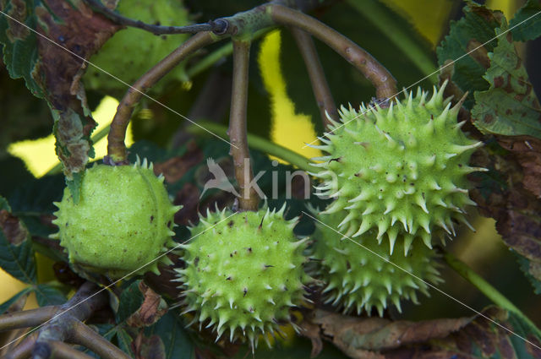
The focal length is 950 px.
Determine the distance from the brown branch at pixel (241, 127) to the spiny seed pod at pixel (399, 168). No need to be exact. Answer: Roughly 6 cm.
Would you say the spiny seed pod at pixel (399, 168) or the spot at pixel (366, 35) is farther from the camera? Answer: That would be the spot at pixel (366, 35).
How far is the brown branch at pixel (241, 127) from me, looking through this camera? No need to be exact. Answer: The camera is 35 cm from the brown branch at pixel (241, 127).
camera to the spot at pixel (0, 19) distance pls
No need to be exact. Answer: Maybe 34 cm.
